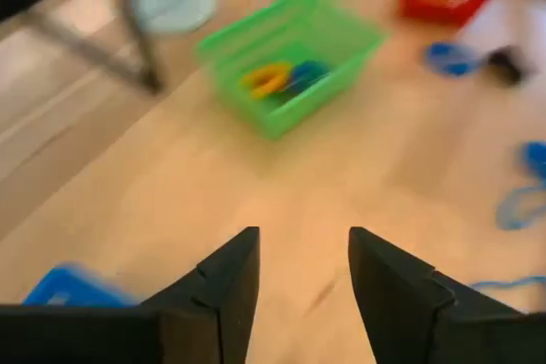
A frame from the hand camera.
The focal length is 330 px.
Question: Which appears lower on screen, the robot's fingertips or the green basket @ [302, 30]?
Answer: In the photo, the robot's fingertips appear lower than the green basket @ [302, 30].

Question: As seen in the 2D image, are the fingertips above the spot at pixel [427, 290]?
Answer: Yes.

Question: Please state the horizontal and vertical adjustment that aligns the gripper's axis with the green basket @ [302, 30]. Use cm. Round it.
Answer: You'd move 2 centimeters right and 9 centimeters up.

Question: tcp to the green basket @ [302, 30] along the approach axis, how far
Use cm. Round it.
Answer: Still 32 centimeters.

